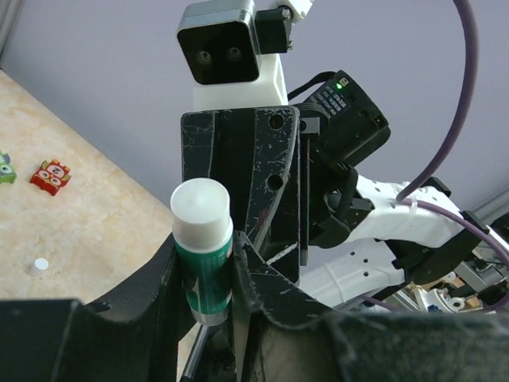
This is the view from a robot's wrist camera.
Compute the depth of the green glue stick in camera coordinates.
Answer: 10.7 cm
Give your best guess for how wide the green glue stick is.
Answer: 1.7 cm
